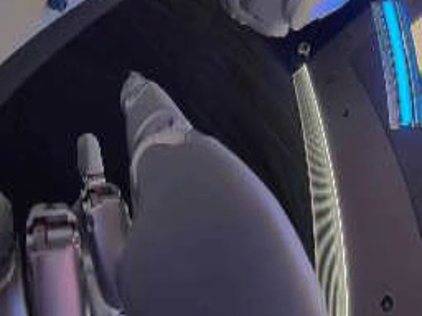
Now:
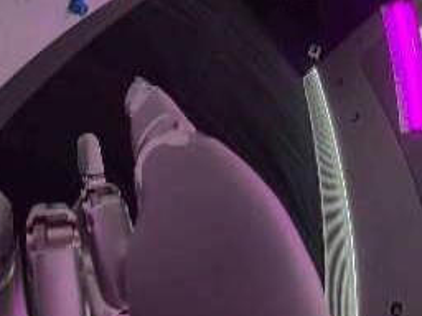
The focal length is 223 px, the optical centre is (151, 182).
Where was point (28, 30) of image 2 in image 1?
[4, 27]
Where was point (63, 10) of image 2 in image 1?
[41, 6]
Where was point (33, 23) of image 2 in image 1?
[9, 21]
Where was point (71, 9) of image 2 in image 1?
[50, 4]
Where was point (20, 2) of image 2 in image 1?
out of view
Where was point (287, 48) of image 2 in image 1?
[276, 45]
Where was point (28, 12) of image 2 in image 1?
[3, 9]
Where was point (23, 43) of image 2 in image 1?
out of view
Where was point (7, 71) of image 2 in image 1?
out of view
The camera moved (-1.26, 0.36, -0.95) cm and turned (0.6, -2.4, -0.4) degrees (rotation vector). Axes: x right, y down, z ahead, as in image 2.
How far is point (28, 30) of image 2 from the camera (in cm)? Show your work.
Match in image 1: (4, 27)
Lens distortion: too large to triangulate
Depth ~ 20.6 cm
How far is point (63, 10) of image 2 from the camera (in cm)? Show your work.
Match in image 1: (41, 6)
Lens distortion: too large to triangulate
Depth ~ 24.5 cm
